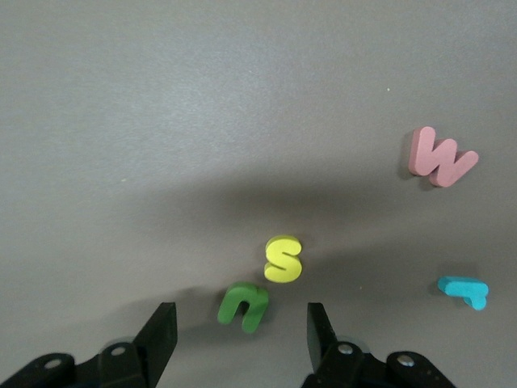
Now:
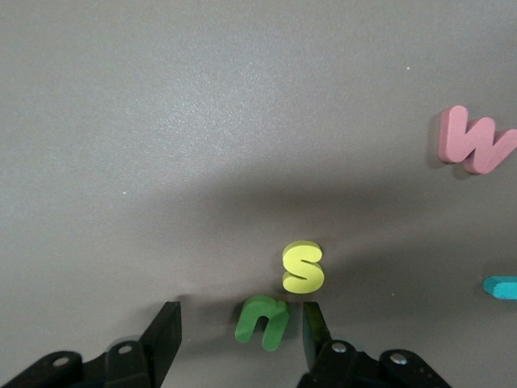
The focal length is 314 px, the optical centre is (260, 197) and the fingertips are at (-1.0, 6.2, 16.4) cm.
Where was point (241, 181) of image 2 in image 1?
[233, 178]
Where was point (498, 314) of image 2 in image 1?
[447, 309]
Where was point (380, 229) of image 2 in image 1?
[354, 229]
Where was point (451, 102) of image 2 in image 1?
[422, 122]
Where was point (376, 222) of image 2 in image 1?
[350, 223]
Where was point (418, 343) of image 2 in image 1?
[379, 333]
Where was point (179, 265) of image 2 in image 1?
[170, 251]
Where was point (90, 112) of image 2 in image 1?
[96, 103]
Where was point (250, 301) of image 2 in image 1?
[233, 287]
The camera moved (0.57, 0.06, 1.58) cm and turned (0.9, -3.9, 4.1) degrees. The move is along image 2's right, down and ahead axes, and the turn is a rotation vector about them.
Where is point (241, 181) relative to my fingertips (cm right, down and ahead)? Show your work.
Match in image 1: (233, 178)
Lens distortion: small
Corrected for the turn = (233, 178) rotated by (-0.9, 3.9, -4.1) degrees = (253, 184)
Disparity in x = 253 - 241 = 12 px
Pixels from centre = 253 - 260 = -7 px
Depth = (focal length × move right - pixels from centre × move ahead) / disparity = (314 × 0.57 - (-7) × 1.58) / 12 = (178.98 - (-11.06)) / 12 = 190.04 / 12 = 15.8 cm
Right of the camera = (x - centre x) × depth / focal length = (241 - 260) × 15.8 / 314 = -1.0 cm
Down from the camera = (y - centre y) × depth / focal length = (181 - 197) × 15.8 / 314 = -0.8 cm
From the fingertips = (right, down, depth) - fingertips = (-1.0, -0.8, 15.8) - (-1.0, 6.2, 16.4) = (0.0, -7.0, -0.6) cm
If I closed now, would that point be between the fingertips? no
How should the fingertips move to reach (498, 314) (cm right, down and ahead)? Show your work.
Match in image 1: (447, 309)
Lens distortion: small
Corrected for the turn = (447, 309) rotated by (-0.9, 3.9, -4.1) degrees = (487, 305)
Disparity in x = 487 - 498 = -11 px
Pixels from centre = 487 - 260 = 227 px
Depth = (focal length × move right - pixels from centre × move ahead) / disparity = (314 × 0.57 - 227 × 1.58) / (-11) = (178.98 - 358.66) / (-11) = -179.68 / (-11) = 16.3 cm
Right of the camera = (x - centre x) × depth / focal length = (498 - 260) × 16.3 / 314 = 12.4 cm
Down from the camera = (y - centre y) × depth / focal length = (314 - 197) × 16.3 / 314 = 6.1 cm
From the fingertips = (right, down, depth) - fingertips = (12.4, 6.1, 16.3) - (-1.0, 6.2, 16.4) = (13.4, -0.1, -0.1) cm
If I closed now, would that point be between the fingertips? no
